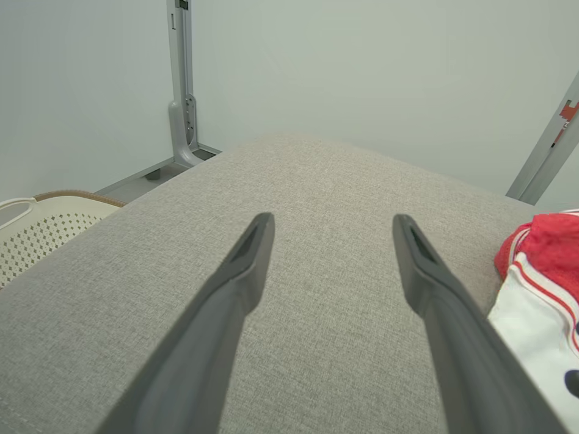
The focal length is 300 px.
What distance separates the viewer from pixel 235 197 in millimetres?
334

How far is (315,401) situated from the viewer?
18.5cm

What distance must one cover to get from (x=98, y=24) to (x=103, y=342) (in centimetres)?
65.6

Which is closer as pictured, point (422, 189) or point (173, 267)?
point (173, 267)

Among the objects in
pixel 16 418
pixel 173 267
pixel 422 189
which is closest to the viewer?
pixel 16 418

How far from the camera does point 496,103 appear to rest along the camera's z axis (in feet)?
1.977

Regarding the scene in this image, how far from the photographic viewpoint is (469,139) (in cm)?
66.3

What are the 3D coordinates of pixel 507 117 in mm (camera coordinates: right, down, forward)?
(489, -224, 606)

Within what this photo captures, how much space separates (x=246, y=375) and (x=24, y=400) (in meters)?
0.129

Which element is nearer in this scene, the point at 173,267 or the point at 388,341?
the point at 388,341

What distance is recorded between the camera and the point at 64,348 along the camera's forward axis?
0.673ft

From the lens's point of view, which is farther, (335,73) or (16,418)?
(335,73)

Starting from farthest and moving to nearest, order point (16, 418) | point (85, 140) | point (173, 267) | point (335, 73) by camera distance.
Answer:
point (335, 73)
point (85, 140)
point (173, 267)
point (16, 418)

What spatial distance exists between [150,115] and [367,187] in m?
0.663

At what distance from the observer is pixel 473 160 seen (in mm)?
682

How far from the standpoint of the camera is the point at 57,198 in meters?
0.621

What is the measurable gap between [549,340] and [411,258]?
22.6 centimetres

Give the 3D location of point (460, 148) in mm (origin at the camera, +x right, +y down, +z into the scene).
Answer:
(419, -168, 682)

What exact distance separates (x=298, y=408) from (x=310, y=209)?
7.41 inches

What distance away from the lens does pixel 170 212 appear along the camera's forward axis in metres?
0.311

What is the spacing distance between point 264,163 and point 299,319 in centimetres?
24.2

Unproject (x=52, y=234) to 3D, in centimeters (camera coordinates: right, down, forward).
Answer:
(-47.4, 3.4, 64.1)

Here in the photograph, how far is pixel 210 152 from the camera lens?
3.440ft
